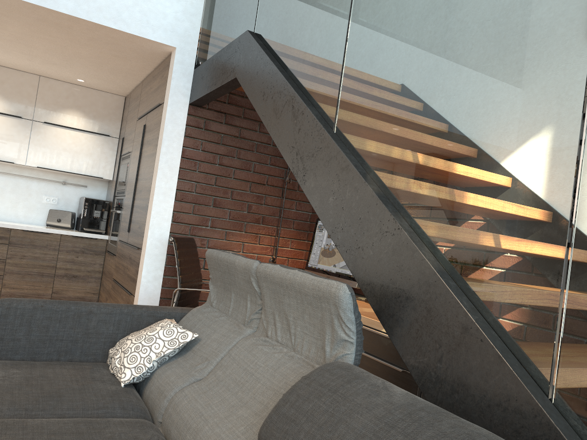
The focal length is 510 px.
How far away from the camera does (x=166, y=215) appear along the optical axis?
12.6 feet

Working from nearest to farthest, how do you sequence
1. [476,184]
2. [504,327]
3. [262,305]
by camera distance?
[504,327]
[476,184]
[262,305]

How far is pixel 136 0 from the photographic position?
3688mm

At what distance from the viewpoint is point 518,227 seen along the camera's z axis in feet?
4.06

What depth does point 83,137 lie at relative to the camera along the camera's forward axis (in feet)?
18.0

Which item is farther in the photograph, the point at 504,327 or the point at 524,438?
the point at 504,327

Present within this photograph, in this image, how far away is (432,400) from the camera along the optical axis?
1344 millimetres

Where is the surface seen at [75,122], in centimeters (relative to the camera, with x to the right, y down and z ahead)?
(-233, -104, 543)

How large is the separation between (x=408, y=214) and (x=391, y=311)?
0.31m

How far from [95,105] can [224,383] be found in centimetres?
453

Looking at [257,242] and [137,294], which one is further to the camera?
[257,242]

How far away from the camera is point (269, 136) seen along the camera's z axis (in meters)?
4.23

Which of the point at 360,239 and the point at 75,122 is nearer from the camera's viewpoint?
the point at 360,239

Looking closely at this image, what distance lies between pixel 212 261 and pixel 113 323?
0.55m

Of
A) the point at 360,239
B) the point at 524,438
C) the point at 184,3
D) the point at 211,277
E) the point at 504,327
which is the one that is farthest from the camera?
the point at 184,3

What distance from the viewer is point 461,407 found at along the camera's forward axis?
1257 millimetres

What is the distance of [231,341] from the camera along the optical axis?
2068 mm

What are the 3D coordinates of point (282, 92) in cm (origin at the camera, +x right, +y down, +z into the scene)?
(-5, -61, 244)

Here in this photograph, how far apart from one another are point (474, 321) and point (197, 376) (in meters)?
1.17

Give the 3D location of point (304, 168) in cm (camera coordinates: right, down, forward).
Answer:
(5, -22, 214)

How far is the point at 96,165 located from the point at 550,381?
5283mm

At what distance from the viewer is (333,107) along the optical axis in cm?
209

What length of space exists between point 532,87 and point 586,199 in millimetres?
327
